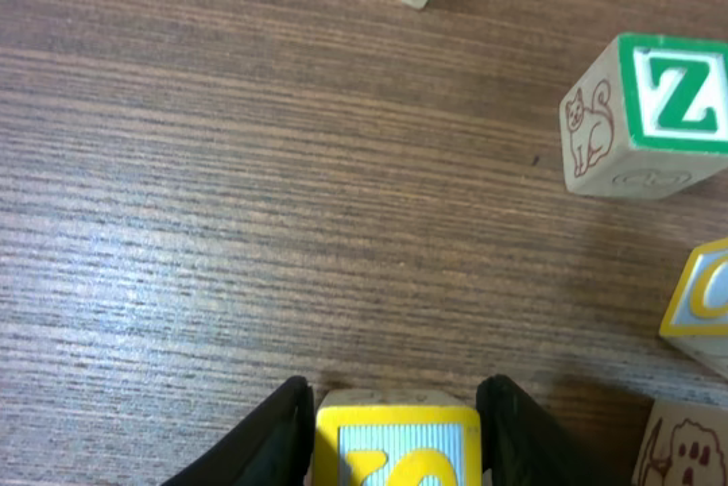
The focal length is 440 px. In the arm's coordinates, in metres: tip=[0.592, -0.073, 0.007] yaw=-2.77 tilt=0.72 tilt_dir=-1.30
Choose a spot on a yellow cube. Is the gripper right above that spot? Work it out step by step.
Yellow cube: pixel (397, 438)
Where the gripper would land: (398, 399)
Error right in the image ~ -0.002 m
Error up in the image ~ -0.006 m
Image right, in the arm's axes = (cos(yaw), sin(yaw)) = (cos(-2.77), sin(-2.77)) = (-0.932, -0.363)
Image up, in the arm's axes = (-sin(yaw), cos(yaw)) = (0.363, -0.932)
Move = error right * image right + error up * image up = -0.002 * (-0.932, -0.363) + (-0.006) * (0.363, -0.932) = (0.000, 0.006) m
New position = tip + move = (0.592, -0.073) + (0.000, 0.006) = (0.592, -0.067) m
Length of the move = sqrt(0.000**2 + 0.006**2) = 0.006 m
Lined up (within 0.02 m)? 0.006 < 0.02, so yes
